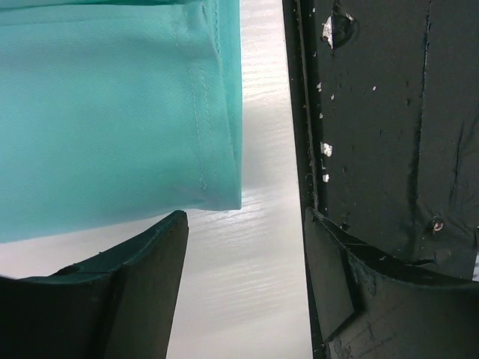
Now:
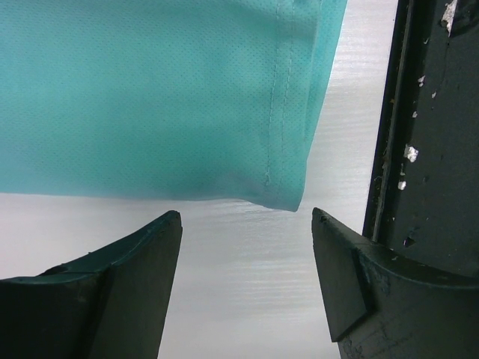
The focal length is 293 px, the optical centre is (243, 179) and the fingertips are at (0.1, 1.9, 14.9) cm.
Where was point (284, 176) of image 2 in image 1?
[218, 179]
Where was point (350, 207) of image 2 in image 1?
[287, 205]
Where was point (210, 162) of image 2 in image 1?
[152, 180]
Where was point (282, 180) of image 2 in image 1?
[217, 183]
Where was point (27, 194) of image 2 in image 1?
out of view
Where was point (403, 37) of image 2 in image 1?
[301, 52]
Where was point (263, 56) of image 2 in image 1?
[178, 78]
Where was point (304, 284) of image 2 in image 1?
[261, 284]
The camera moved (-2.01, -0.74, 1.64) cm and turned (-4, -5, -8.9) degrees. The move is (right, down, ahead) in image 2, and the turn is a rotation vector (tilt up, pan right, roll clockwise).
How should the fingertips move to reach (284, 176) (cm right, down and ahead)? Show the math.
In image 1: (218, 179)
Lens distortion: small
Corrected for the turn = (218, 179) rotated by (4, 5, 8.9) degrees = (245, 157)
Disparity in x = 245 - 284 = -39 px
Pixels from centre = 245 - 243 = 2 px
Depth = (focal length * move right - pixels from centre * move ahead) / disparity = (293 * (-2.01) - 2 * 1.64) / (-39) = (-588.93 - 3.28) / (-39) = -592.21 / (-39) = 15.2 cm
Right of the camera = (x - centre x) * depth / focal length = (284 - 243) * 15.2 / 293 = 2.1 cm
Down from the camera = (y - centre y) * depth / focal length = (176 - 179) * 15.2 / 293 = -0.2 cm
Offset = (right, down, depth) - fingertips = (2.1, -0.2, 15.2) - (0.1, 1.9, 14.9) = (2.0, -2.1, 0.3) cm
Is that point where the fingertips would close? no
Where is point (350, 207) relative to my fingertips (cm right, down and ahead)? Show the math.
In image 1: (287, 205)
Lens distortion: small
Corrected for the turn = (287, 205) rotated by (4, 5, 8.9) degrees = (310, 193)
Disparity in x = 310 - 350 = -40 px
Pixels from centre = 310 - 243 = 67 px
Depth = (focal length * move right - pixels from centre * move ahead) / disparity = (293 * (-2.01) - 67 * 1.64) / (-40) = (-588.93 - 109.88) / (-40) = -698.81 / (-40) = 17.5 cm
Right of the camera = (x - centre x) * depth / focal length = (350 - 243) * 17.5 / 293 = 6.4 cm
Down from the camera = (y - centre y) * depth / focal length = (207 - 179) * 17.5 / 293 = 1.7 cm
Offset = (right, down, depth) - fingertips = (6.4, 1.7, 17.5) - (0.1, 1.9, 14.9) = (6.3, -0.2, 2.6) cm
Is that point where the fingertips would close? no
